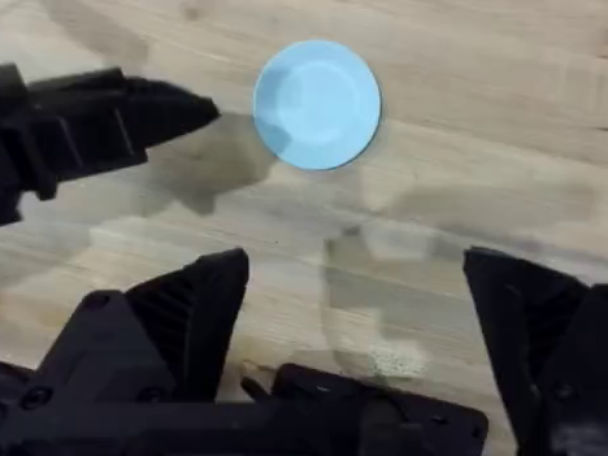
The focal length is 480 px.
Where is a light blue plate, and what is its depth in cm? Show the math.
Position in the image: (316, 88)
Edge pixels: (317, 40), (317, 169)
Size in pixels = 169 - 40 = 129 px
True size ~ 11.4 cm
Distance = focal length * true size / size in pixels = 480 * 11.4 / 129 = 42.4 cm
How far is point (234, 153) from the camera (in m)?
0.44
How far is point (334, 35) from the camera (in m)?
0.43
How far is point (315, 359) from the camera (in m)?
0.45
